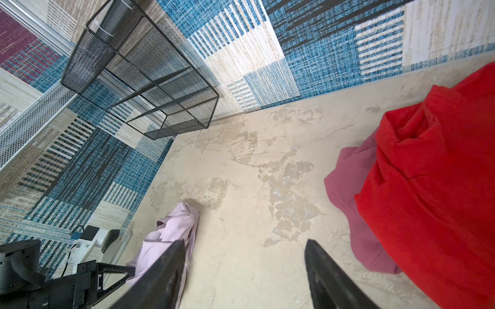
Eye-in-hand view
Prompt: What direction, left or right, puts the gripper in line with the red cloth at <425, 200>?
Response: right

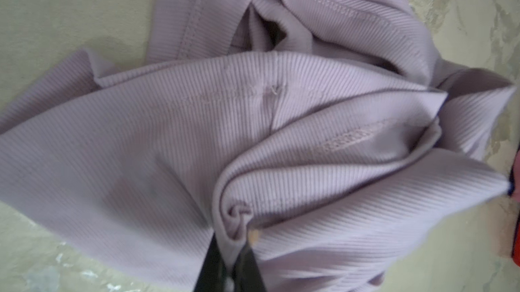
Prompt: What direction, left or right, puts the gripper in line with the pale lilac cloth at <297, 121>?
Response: right

